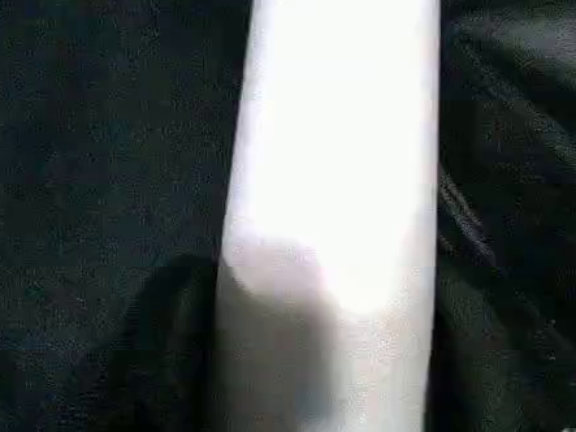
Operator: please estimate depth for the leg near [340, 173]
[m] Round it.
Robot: 0.09 m
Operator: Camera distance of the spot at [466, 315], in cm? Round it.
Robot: 8 cm
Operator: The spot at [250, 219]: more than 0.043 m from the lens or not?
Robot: Yes
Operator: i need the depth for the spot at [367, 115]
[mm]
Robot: 93 mm
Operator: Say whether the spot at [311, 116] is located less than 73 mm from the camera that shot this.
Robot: No
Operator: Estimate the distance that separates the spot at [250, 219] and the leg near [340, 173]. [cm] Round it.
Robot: 2 cm
